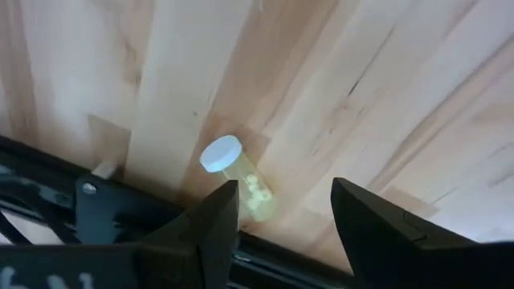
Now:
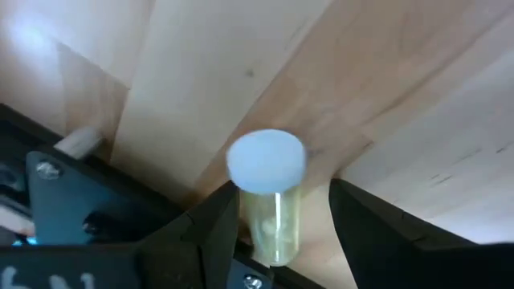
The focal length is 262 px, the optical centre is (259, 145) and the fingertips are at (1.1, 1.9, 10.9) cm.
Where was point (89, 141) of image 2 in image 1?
[110, 168]
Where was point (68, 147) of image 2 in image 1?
[99, 173]
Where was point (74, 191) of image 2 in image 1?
[105, 200]
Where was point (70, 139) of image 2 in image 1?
[99, 167]
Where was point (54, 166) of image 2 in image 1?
[92, 185]
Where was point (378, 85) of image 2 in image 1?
[260, 107]
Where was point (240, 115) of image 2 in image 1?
[196, 137]
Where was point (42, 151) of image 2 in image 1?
[84, 177]
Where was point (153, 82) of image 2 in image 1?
[144, 125]
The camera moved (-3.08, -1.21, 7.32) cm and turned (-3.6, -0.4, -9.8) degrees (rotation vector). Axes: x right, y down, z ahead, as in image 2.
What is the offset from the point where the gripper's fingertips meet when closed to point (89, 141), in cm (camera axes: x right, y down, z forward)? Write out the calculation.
Same point in image 1: (110, 168)
Lens distortion: small
Corrected for the turn = (110, 168) rotated by (3.6, 0.4, 9.8) degrees = (112, 126)
Parallax in x = 112 − 89 = 23 px
Pixels from centre = 112 − 259 = -147 px
Depth = (focal length × move right − pixels from centre × move ahead) / parallax = (262 × (-3.08) − (-147) × 7.32) / 23 = (-806.96 − (-1076.04)) / 23 = 269.08 / 23 = 11.7 cm
Right of the camera = (x − centre x) × depth / focal length = (89 − 259) × 11.7 / 262 = -7.6 cm
Down from the camera = (y − centre y) × depth / focal length = (141 − 145) × 11.7 / 262 = -0.2 cm
Offset = (right, down, depth) − fingertips = (-7.6, -0.2, 11.7) − (1.1, 1.9, 10.9) = (-8.7, -2.1, 0.8) cm
Is that point where the fingertips would close? no
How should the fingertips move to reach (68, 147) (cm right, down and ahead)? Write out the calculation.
Same point in image 1: (99, 173)
Lens distortion: small
Corrected for the turn = (99, 173) rotated by (3.6, 0.4, 9.8) degrees = (101, 129)
Parallax in x = 101 − 68 = 33 px
Pixels from centre = 101 − 259 = -158 px
Depth = (focal length × move right − pixels from centre × move ahead) / parallax = (262 × (-3.08) − (-158) × 7.32) / 33 = (-806.96 − (-1156.56)) / 33 = 349.6 / 33 = 10.6 cm
Right of the camera = (x − centre x) × depth / focal length = (68 − 259) × 10.6 / 262 = -7.7 cm
Down from the camera = (y − centre y) × depth / focal length = (147 − 145) × 10.6 / 262 = 0.1 cm
Offset = (right, down, depth) − fingertips = (-7.7, 0.1, 10.6) − (1.1, 1.9, 10.9) = (-8.8, -1.8, -0.3) cm
Is that point where the fingertips would close? no
